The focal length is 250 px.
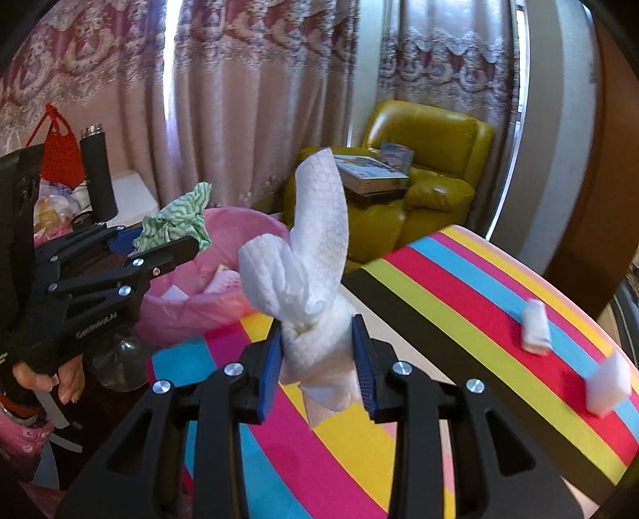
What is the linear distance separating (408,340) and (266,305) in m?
0.19

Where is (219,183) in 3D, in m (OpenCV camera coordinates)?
(-0.465, -0.366, 1.036)

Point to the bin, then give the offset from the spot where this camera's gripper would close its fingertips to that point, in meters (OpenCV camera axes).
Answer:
[239,227], offset (-0.139, -0.097, 0.279)

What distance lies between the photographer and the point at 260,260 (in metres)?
0.10

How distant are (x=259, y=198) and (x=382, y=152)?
763 mm

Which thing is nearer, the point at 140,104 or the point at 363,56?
the point at 140,104

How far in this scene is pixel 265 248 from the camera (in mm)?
104

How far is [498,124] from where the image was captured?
1064 millimetres

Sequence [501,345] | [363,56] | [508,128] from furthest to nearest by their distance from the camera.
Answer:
1. [363,56]
2. [508,128]
3. [501,345]

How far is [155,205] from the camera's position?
45.2cm

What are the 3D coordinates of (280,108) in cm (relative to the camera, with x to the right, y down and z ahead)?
(-20.8, -83.3, 113.9)

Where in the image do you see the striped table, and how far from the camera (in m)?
(459, 320), 0.261 m

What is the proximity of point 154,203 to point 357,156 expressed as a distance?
42.15 inches

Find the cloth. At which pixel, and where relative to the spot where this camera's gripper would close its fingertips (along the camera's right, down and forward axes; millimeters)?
(175, 221), offset (-100, -64, 18)

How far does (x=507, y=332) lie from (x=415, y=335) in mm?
138

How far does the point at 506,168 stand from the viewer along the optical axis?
115.0cm

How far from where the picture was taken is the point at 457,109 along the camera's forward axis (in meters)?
1.25

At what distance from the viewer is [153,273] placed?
0.404 feet

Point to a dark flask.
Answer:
(96, 171)

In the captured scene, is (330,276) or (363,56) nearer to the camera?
(330,276)

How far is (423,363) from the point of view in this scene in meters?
0.21

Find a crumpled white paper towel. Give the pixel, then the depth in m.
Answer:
[308, 264], 0.115 m
